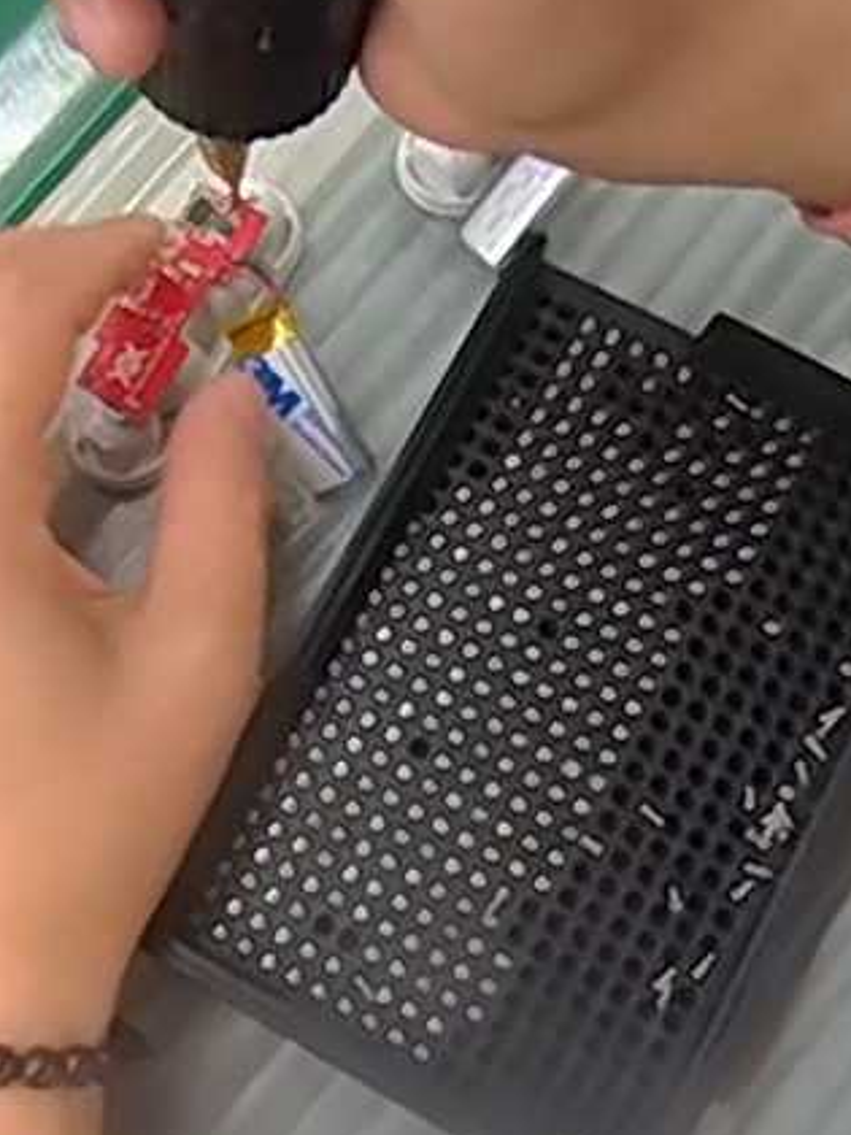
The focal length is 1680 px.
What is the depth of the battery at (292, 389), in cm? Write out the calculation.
Edges: (249, 312), (345, 489)
Actual span ~ 3.6 cm
Span in the image = sqrt((345 - 249)**2 + (489 - 312)**2) = 201 px
Distance from the camera = focal length * actual span / span in the image = 1680 * 3.6 / 201 = 30.1 cm
